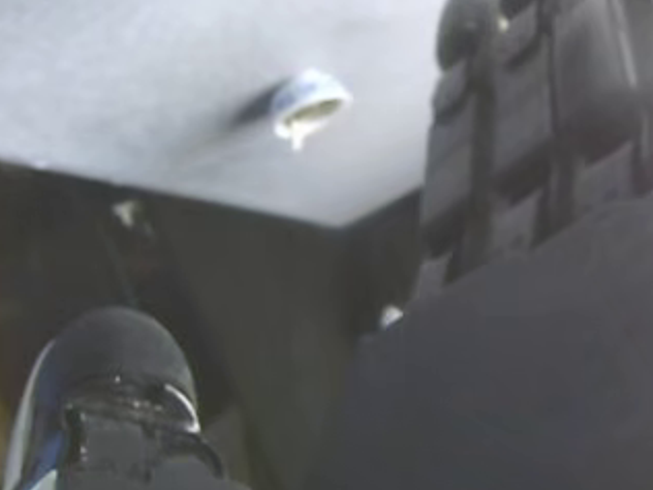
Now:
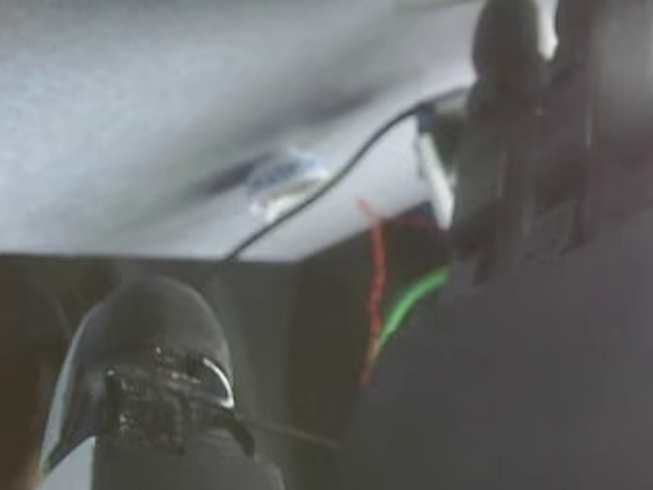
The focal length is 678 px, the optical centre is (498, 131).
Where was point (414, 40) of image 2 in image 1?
out of view
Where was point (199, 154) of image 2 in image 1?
[220, 67]
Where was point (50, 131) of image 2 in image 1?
[76, 20]
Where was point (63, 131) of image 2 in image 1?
[88, 21]
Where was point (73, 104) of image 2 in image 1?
out of view
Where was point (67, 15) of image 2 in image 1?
out of view
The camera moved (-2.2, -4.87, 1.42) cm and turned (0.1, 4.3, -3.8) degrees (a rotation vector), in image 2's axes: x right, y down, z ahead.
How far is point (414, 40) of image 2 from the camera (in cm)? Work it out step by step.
Match in image 1: out of view, so can't triangulate
Estimated depth ≈ 28.7 cm
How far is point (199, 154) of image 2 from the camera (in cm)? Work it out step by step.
Match in image 1: (220, 67)
Lens distortion: small
Corrected for the turn = (220, 67) rotated by (-0.1, -4.3, 3.8) degrees = (164, 45)
Shift in y = 45 − 154 = -109 px
Pixels from centre = 45 − 131 = -86 px
Depth = (focal length × move down − pixels from centre × move ahead) / shift = (678 × (-4.87) − (-86) × 1.42) / (-109) = (-3301.86 − (-122.12)) / (-109) = -3179.74 / (-109) = 29.2 cm
